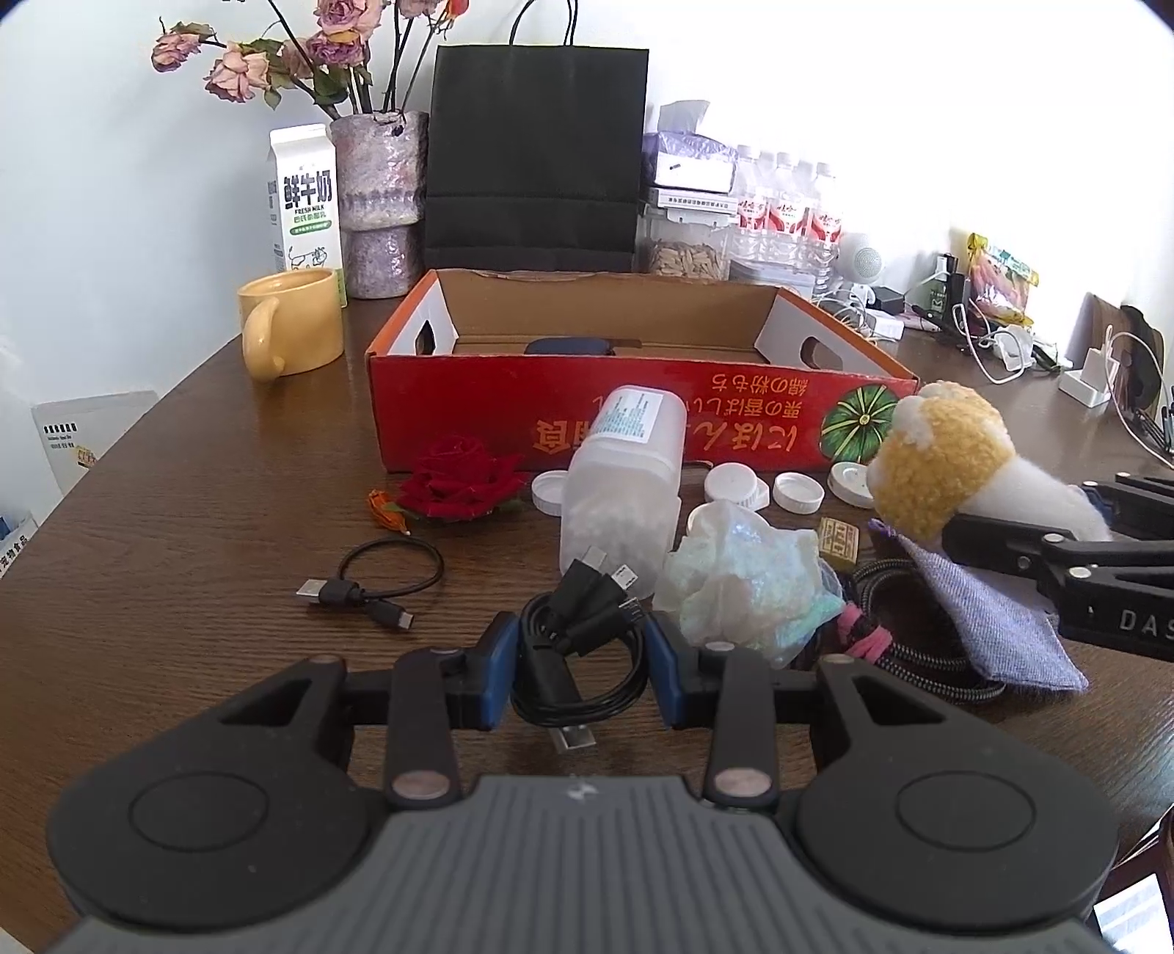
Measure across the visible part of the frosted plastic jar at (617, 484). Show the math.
True size ≈ 4.4 cm
Edges: (567, 472), (681, 500)
Apparent size = sqrt((681 - 567)^2 + (500 - 472)^2) = 117 px
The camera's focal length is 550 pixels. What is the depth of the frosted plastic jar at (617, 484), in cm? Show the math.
Distance = focal length * true size / apparent size = 550 * 4.4 / 117 = 20.7 cm
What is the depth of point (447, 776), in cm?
6.1
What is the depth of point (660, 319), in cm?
48.4
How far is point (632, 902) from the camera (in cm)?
4.1
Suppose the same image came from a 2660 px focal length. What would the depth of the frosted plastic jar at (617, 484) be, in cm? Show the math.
Distance = focal length * true size / apparent size = 2660 * 4.4 / 117 = 100.0 cm
